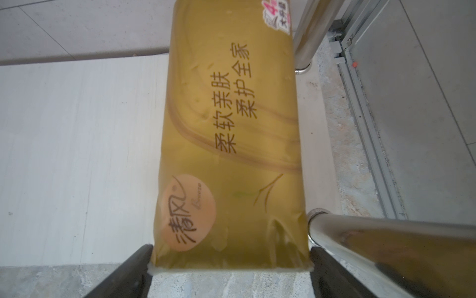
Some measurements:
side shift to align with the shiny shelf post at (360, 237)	right: 2.8 inches
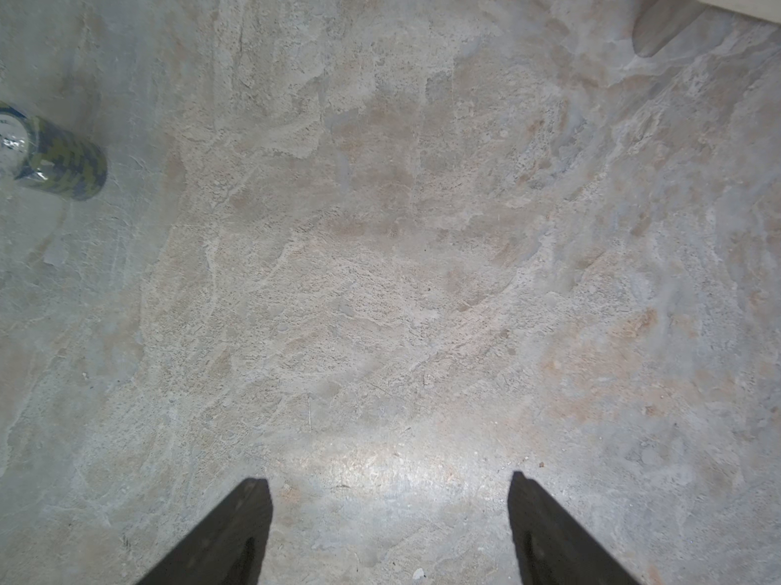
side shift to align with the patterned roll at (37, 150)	left: 7.5 inches
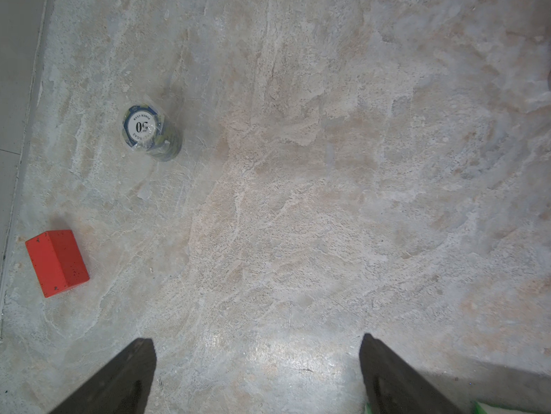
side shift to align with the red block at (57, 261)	left: 7.8 inches
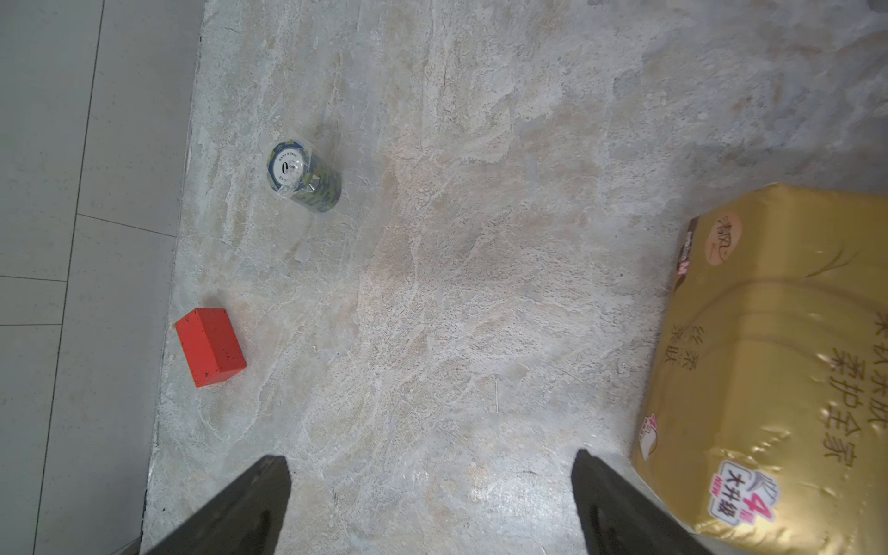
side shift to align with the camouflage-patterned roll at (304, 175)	left: 3.7 inches
